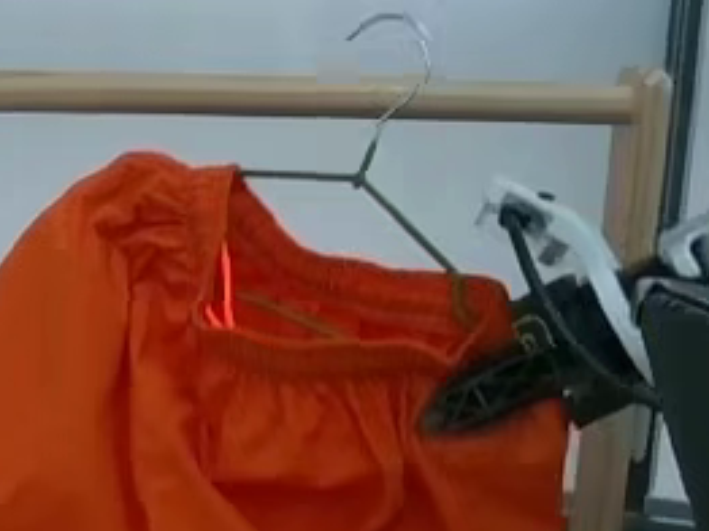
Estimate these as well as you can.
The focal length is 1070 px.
| pixel (x=163, y=448) depth | 53 centimetres |
| pixel (x=77, y=285) distance from lens | 54 centimetres |
| pixel (x=672, y=12) z distance from camera | 117 centimetres |
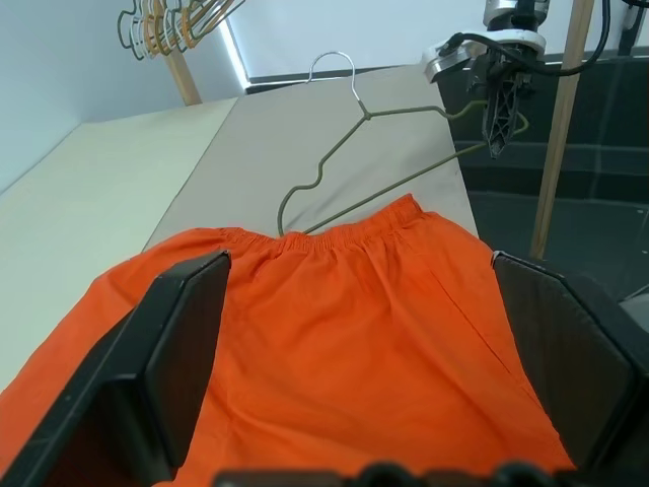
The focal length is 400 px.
| pixel (x=197, y=266) depth | 9 centimetres |
| pixel (x=401, y=341) distance from lens | 31 centimetres |
| pixel (x=68, y=321) z distance from camera | 40 centimetres |
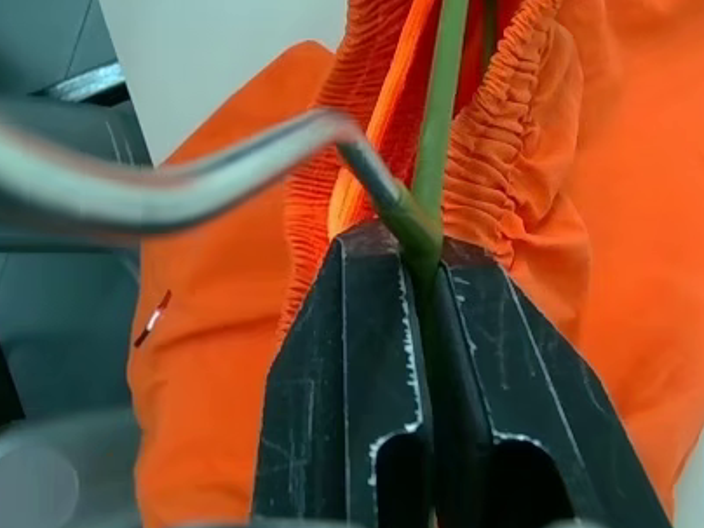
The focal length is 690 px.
| pixel (x=220, y=119) depth | 27 centimetres |
| pixel (x=509, y=354) distance from lens | 7 centimetres |
| pixel (x=673, y=58) z distance from camera | 27 centimetres |
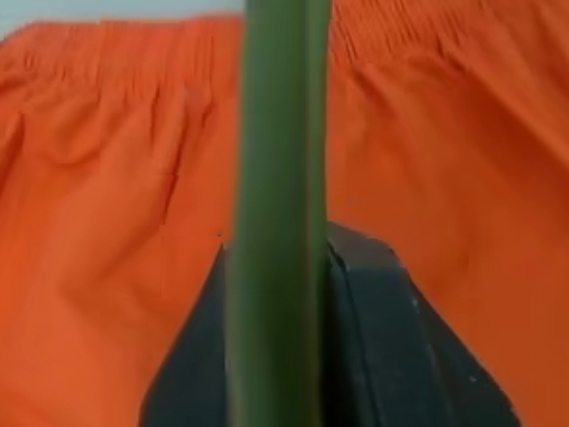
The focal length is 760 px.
| pixel (x=72, y=218) depth | 23 centimetres |
| pixel (x=18, y=264) distance from lens | 22 centimetres |
| pixel (x=141, y=147) z distance from camera | 25 centimetres |
